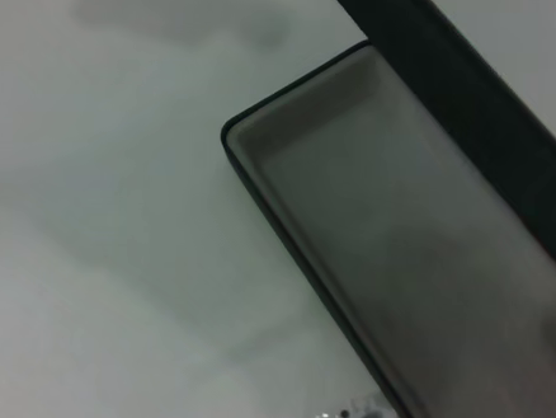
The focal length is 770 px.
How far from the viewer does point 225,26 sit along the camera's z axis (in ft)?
0.944

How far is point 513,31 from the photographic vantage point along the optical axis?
27.3 centimetres

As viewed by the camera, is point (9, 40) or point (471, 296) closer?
point (471, 296)

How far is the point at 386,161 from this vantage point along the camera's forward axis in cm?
25.4

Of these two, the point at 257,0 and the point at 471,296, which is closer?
the point at 471,296

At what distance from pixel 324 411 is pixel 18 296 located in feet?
0.352

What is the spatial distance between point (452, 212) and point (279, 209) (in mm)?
55

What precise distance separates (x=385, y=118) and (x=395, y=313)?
2.64 inches

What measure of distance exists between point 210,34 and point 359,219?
0.307ft

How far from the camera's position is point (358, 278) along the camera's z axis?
24.0cm

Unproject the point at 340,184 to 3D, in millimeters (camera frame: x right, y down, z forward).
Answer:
(21, -8, 253)

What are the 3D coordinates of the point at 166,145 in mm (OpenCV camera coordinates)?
(-39, -22, 270)

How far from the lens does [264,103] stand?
27.1cm

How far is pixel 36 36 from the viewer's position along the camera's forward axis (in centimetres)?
29.7

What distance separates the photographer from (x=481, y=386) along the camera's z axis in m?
0.223

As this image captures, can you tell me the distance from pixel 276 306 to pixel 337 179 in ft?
0.153

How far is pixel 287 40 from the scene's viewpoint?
0.925 feet

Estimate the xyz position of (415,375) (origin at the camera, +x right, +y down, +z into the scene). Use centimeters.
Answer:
(4.1, 4.9, 22.6)

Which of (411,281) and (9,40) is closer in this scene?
(411,281)

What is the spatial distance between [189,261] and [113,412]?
0.053 m

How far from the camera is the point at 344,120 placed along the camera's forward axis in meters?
0.262
